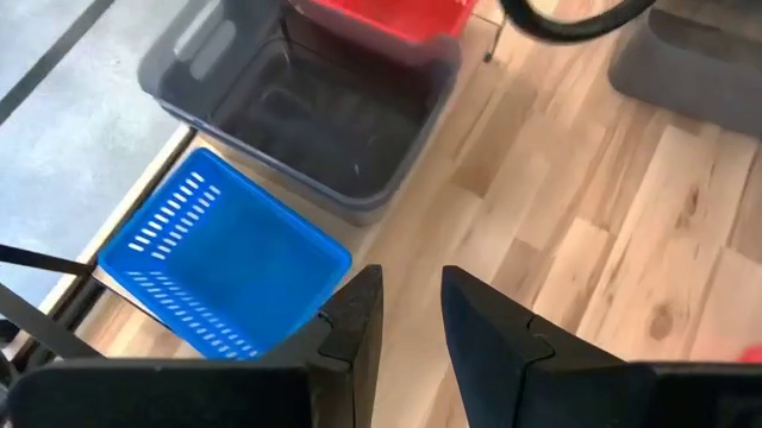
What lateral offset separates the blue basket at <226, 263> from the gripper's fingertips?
0.148 meters left

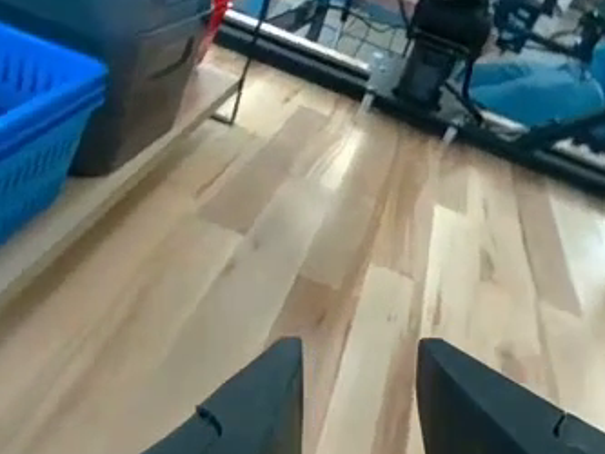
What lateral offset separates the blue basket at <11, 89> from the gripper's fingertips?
0.152 meters left

